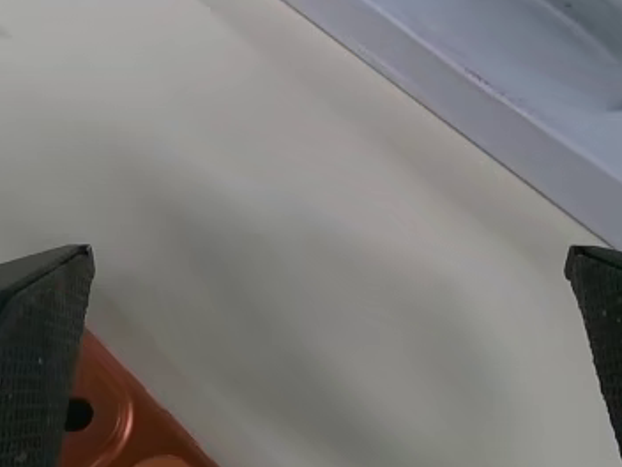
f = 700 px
viewer distance to the point at (x=538, y=7) (centimetres) = 24.1
the point at (x=428, y=308) z distance from camera (centimetres) = 17.3
closest between the point at (x=257, y=9) and the point at (x=285, y=156) = point at (x=285, y=156)
camera depth of the point at (x=539, y=23) (centimetres) = 23.7
range the point at (x=538, y=7) to the point at (x=598, y=213) (centimetres) = 8.7
camera-to-point at (x=598, y=213) distance (centimetres) = 19.4
